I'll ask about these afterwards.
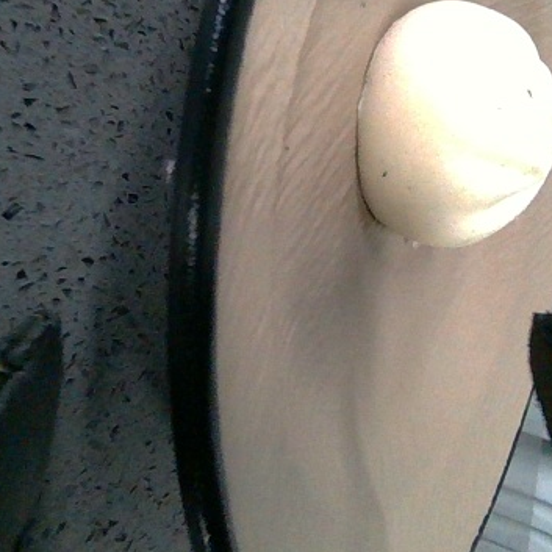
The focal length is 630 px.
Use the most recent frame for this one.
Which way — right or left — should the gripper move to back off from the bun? left
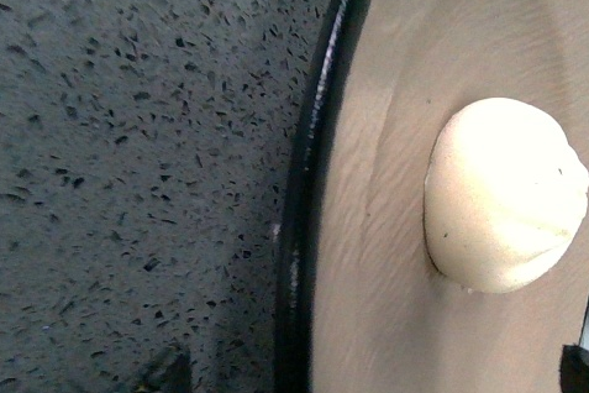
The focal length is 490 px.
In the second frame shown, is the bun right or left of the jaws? right
